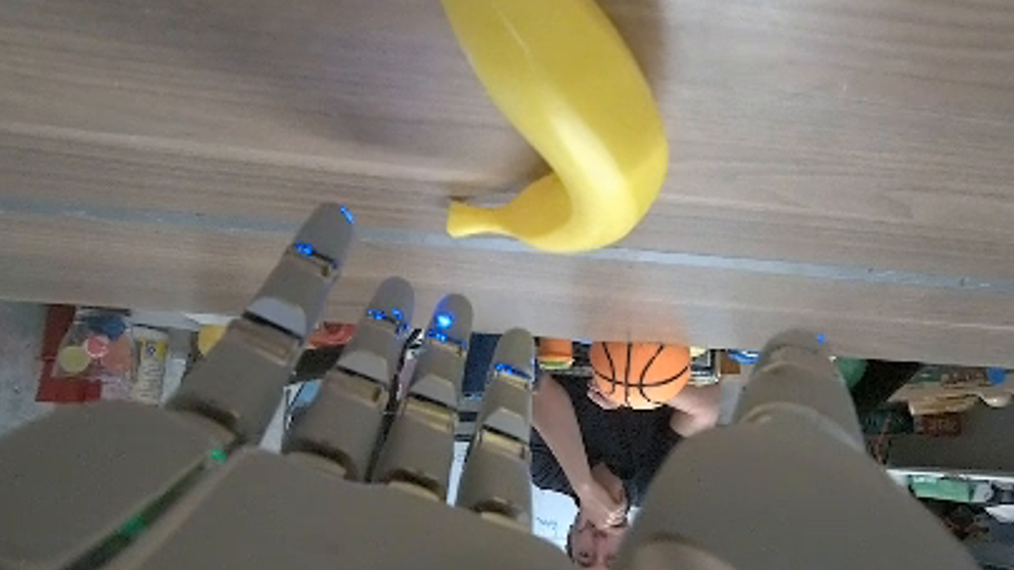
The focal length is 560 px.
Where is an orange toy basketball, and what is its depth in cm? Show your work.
Position in the image: (641, 370)
Opposite edges: (593, 375), (688, 375)
Apparent size = 688 − 593 = 95 px
Physical size ≈ 10.5 cm
Distance from the camera = focal length × physical size ÷ apparent size = 560 × 10.5 ÷ 95 = 61.9 cm
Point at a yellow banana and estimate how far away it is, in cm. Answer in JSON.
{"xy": [540, 41], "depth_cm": 12.8}
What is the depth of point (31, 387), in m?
0.820
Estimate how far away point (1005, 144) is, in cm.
20.4
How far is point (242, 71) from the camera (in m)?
0.186
